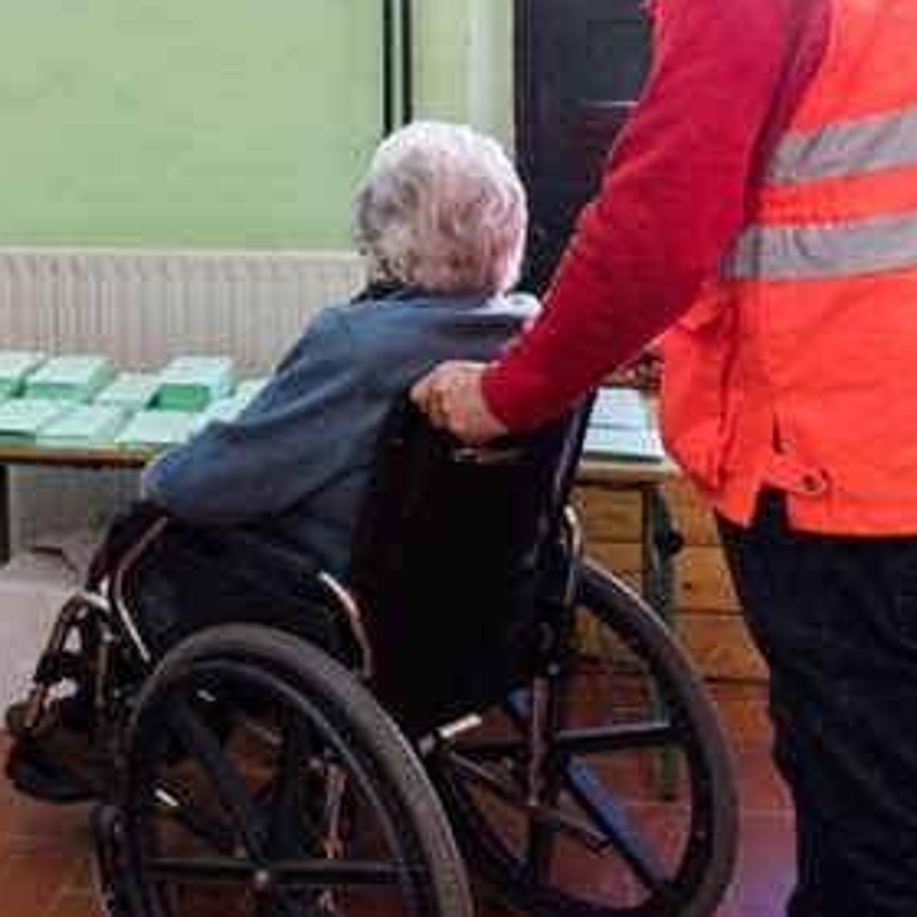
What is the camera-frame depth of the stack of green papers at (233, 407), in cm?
250.9
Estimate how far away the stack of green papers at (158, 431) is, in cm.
239.7
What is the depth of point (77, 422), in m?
2.40
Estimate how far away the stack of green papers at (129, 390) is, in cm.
259.6
